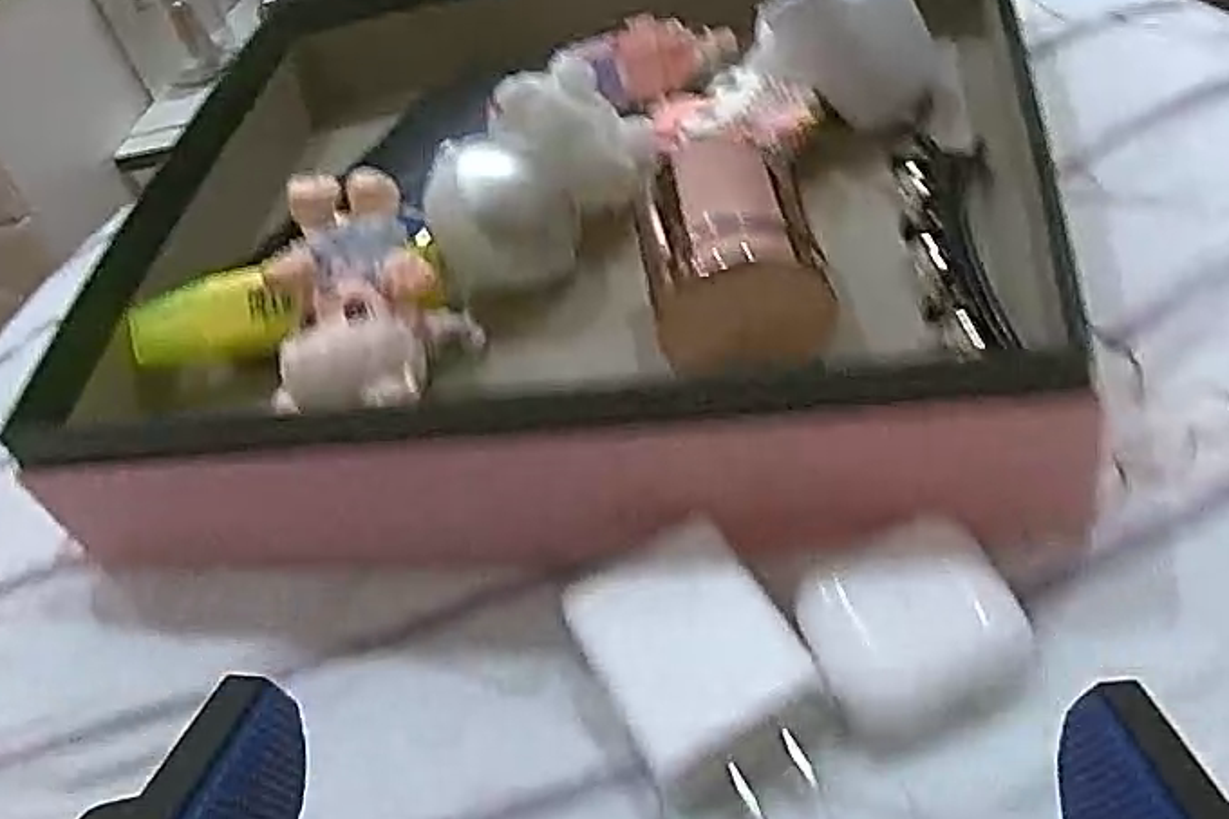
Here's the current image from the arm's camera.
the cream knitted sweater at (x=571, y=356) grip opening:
not in this picture
rose bottle (x, y):
(x=734, y=250)
required jaw opening for the smooth white plastic charger at (x=698, y=666):
4.0 centimeters
